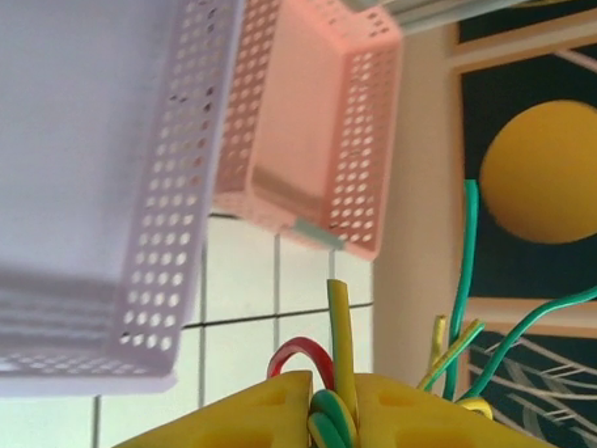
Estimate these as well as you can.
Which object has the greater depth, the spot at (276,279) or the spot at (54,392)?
the spot at (276,279)
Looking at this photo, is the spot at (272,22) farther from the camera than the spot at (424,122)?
no
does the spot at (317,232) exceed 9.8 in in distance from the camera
yes
